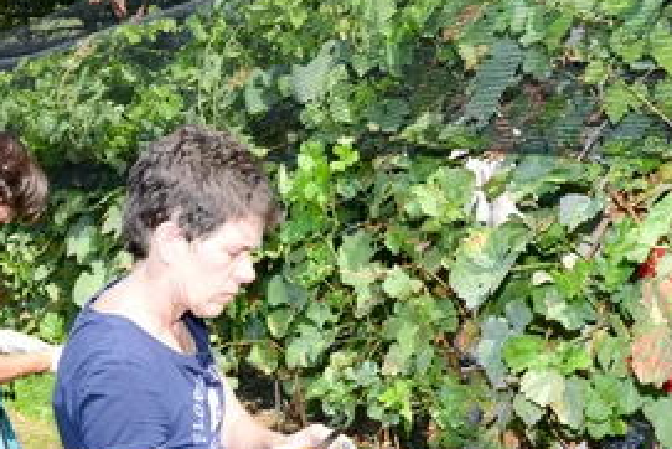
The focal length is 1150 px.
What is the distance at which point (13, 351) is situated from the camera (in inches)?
122

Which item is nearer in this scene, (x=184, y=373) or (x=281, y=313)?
(x=184, y=373)

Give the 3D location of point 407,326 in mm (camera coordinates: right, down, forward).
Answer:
(151, 217, 2465)

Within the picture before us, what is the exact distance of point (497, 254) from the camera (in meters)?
2.20

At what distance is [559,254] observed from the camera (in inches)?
84.8

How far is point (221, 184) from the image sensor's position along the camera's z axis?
1.77 m

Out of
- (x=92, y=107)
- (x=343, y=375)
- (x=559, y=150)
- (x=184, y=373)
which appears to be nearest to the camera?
(x=184, y=373)

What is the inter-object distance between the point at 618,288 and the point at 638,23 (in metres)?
0.45

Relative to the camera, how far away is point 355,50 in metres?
2.61

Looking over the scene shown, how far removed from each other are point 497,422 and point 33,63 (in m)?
2.95

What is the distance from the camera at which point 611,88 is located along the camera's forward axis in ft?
6.61

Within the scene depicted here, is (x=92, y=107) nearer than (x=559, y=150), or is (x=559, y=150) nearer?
(x=559, y=150)

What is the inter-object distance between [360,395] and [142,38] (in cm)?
154

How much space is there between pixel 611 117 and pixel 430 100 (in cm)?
49

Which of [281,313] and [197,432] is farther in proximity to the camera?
[281,313]

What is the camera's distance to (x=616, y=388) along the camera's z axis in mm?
2062

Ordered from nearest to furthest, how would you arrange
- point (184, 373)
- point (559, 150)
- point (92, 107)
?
point (184, 373) < point (559, 150) < point (92, 107)

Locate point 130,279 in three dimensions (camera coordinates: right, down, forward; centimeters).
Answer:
(-33, 9, 185)

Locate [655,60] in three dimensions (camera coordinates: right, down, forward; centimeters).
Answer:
(51, -26, 194)

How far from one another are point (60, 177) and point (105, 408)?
8.01 feet

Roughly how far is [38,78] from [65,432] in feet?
9.45

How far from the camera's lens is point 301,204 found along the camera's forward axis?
2748mm

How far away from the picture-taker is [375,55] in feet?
8.31
